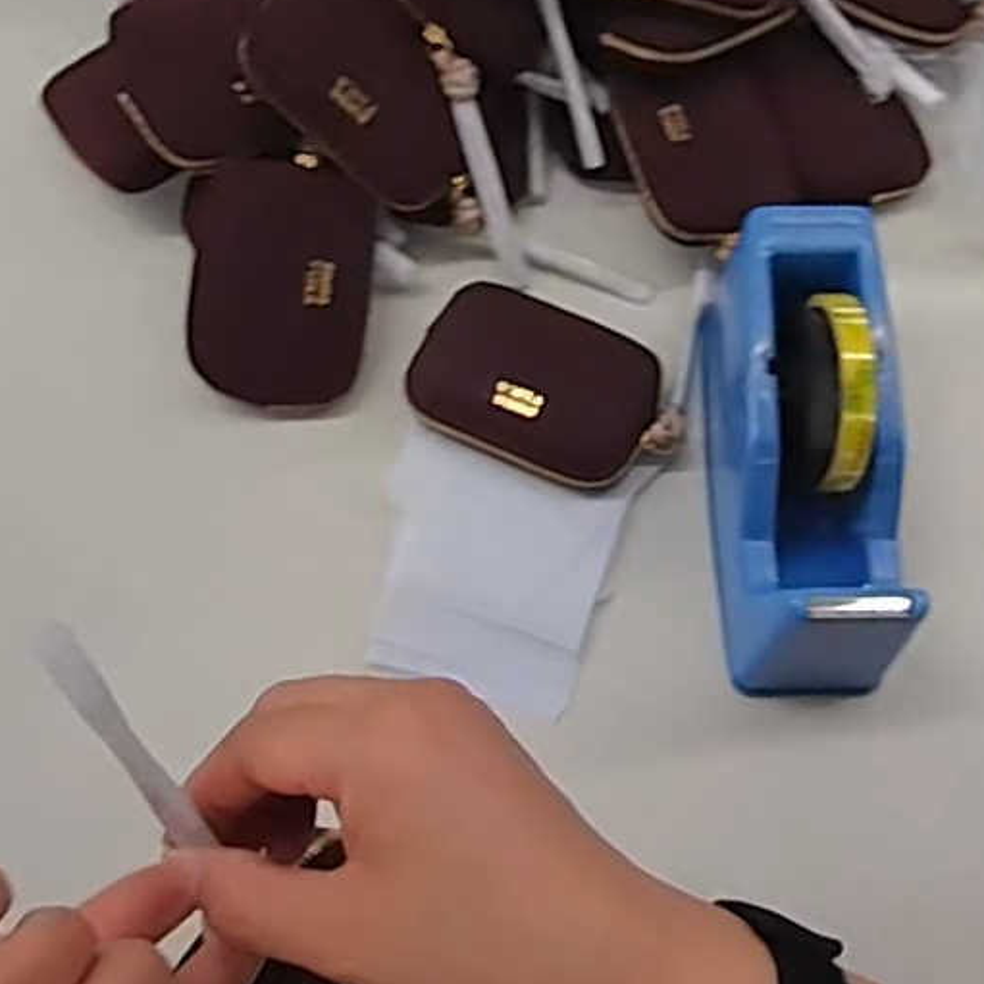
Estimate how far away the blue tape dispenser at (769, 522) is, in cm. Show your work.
Opposite edges: (776, 205), (834, 693)
Real size ≈ 21.7 cm
Size in pixels = √((834 - 776)² + (693 - 205)²) = 491 px
Focal length ≈ 1080 px
Depth = focal length × real size / size in pixels = 1080 × 21.7 / 491 = 47.7 cm
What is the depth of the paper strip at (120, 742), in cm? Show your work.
Opposite edges: (40, 625), (198, 848)
Real size ≈ 6.4 cm
Size in pixels = √((198 - 40)² + (848 - 625)²) = 273 px
Depth = focal length × real size / size in pixels = 1080 × 6.4 / 273 = 25.3 cm
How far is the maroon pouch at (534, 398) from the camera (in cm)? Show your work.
Opposite edges: (424, 335), (647, 434)
Real size ≈ 11.7 cm
Size in pixels = √((647 - 424)² + (434 - 335)²) = 244 px
Depth = focal length × real size / size in pixels = 1080 × 11.7 / 244 = 51.8 cm
